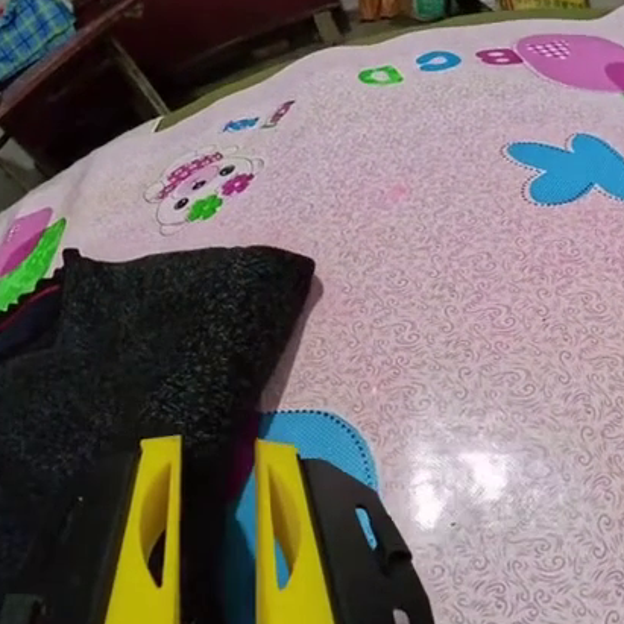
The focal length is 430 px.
please estimate depth for pixel column 187, row 119
Report lengths in inches. Reply in plain English.

The depth is 21.2 in.

Determine the distance from pixel column 248, row 66 to pixel column 302, row 117. Report lengths in inches. Reply in plain English.

Best guess: 96.7 in.

What's the range from the camera to pixel column 535, row 515 (inches)? Reply in plain English.

Pixel column 535, row 515 sits about 6.4 in away.

